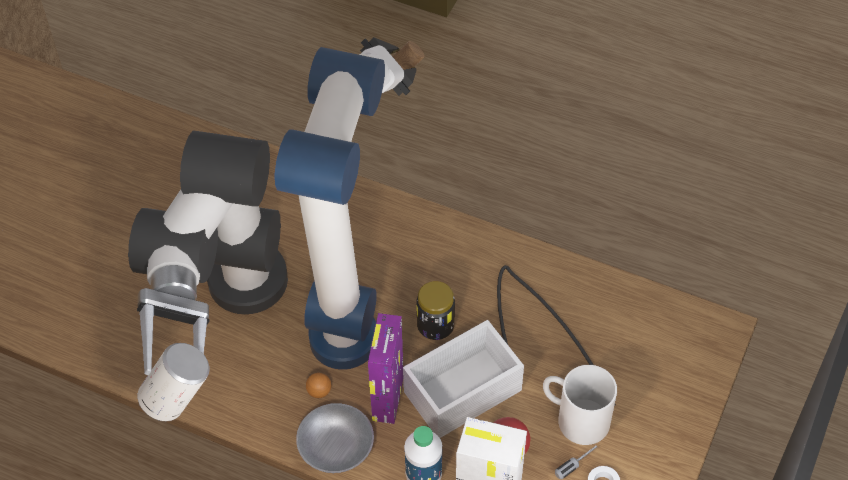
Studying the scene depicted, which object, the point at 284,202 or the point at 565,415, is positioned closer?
the point at 565,415

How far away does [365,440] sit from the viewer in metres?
2.409

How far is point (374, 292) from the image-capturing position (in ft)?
8.032

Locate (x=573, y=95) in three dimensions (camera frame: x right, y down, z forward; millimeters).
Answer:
(392, -379, 3850)

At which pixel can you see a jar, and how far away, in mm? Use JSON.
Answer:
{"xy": [435, 310], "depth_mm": 2457}

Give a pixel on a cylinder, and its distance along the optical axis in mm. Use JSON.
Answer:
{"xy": [409, 55], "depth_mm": 2507}

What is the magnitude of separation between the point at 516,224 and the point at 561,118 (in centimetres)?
36.2

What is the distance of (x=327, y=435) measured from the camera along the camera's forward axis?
2.427 meters

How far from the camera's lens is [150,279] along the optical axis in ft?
7.657

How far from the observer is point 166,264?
231.1cm

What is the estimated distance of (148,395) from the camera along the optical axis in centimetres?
219.2

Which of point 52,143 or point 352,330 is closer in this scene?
point 352,330

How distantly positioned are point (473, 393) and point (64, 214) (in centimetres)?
85.9

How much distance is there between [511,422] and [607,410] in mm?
156

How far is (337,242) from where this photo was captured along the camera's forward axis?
2207 millimetres

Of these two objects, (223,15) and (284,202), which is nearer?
(284,202)

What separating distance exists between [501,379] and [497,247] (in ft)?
1.077

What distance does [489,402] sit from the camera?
2.437 meters

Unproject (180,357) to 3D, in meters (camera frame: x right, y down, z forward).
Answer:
(-0.360, 0.174, 2.171)
